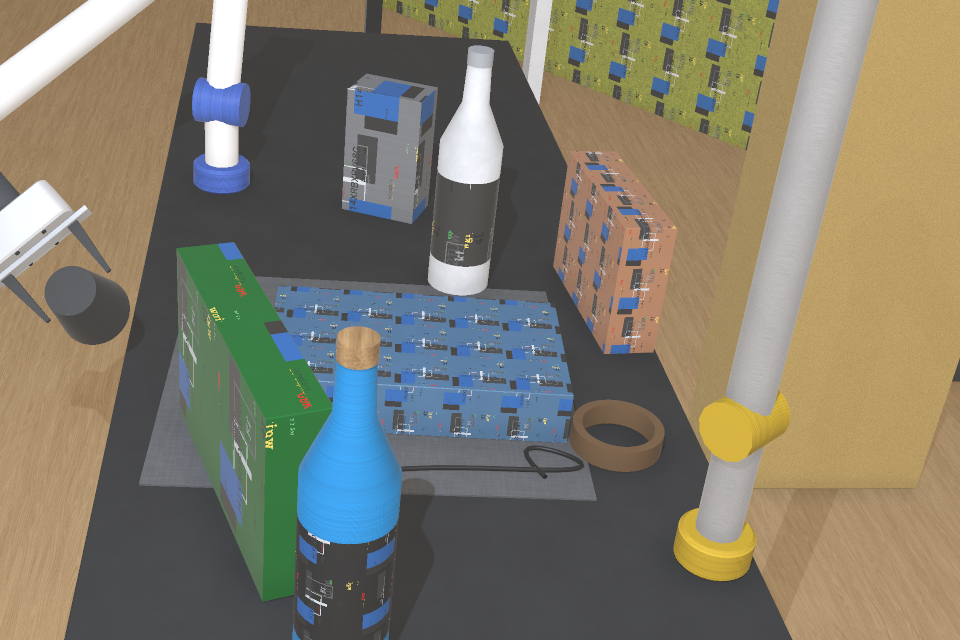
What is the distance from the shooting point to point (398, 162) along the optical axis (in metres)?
1.69

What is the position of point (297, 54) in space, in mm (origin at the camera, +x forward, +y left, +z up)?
(2301, 333, 485)

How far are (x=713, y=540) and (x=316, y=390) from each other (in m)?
0.39

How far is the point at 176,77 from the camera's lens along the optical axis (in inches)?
179.54

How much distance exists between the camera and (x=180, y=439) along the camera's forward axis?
1245 mm

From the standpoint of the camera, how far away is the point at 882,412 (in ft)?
8.70

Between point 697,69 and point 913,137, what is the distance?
2274 mm

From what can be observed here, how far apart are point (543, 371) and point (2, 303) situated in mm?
2155

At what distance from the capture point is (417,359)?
1306 mm

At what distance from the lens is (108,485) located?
1175 mm

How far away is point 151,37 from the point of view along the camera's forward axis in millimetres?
4919

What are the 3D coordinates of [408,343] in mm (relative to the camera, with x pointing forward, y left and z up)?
(1332, 76, -25)

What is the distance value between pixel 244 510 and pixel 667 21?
380.8 cm

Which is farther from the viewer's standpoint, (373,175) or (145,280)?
(373,175)

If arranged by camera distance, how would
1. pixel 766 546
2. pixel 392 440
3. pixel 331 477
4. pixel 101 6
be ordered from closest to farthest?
pixel 331 477
pixel 392 440
pixel 101 6
pixel 766 546

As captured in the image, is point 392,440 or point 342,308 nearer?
point 392,440

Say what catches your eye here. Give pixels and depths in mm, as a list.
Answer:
- bottle (348, 508): 892 mm

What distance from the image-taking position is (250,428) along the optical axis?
101.7 centimetres
